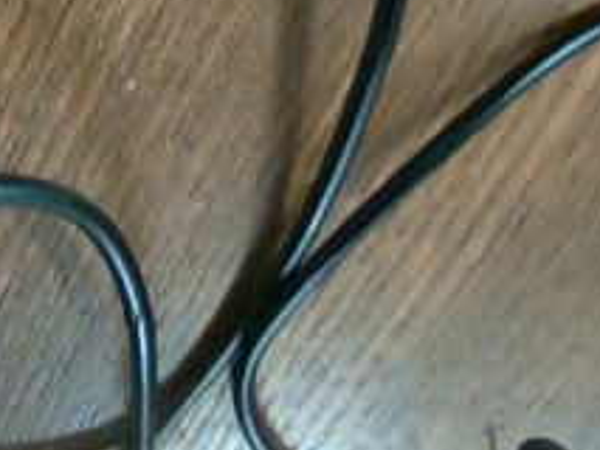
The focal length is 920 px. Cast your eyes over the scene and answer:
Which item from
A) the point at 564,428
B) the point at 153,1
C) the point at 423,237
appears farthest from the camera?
the point at 564,428

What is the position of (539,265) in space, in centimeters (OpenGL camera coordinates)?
(3.5, -0.6, -13.7)

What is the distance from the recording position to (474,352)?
0.144m

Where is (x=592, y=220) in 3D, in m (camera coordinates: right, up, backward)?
(0.042, 0.001, -0.135)

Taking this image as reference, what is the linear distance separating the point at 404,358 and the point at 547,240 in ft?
0.092

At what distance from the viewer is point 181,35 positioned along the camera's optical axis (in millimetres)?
111

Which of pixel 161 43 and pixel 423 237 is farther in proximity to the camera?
pixel 423 237

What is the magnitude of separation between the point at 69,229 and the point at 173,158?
0.017 metres

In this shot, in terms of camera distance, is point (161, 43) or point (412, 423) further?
point (412, 423)

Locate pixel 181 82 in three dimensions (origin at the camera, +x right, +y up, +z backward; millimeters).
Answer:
(-15, 18, -114)

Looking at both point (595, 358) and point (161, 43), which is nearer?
point (161, 43)

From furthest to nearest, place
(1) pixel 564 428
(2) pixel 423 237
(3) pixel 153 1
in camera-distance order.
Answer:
1. (1) pixel 564 428
2. (2) pixel 423 237
3. (3) pixel 153 1

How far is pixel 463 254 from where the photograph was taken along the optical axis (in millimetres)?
134

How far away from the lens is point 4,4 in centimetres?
10.5

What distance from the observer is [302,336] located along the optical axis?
5.40 inches

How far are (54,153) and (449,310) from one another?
62 millimetres

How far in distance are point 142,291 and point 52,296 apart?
1.3cm

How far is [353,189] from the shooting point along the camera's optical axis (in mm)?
126

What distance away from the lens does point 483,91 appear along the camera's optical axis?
0.121 meters

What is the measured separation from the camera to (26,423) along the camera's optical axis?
0.138 meters

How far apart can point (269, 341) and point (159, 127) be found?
37mm

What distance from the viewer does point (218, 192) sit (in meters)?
0.123

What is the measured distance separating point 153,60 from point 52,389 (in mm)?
53
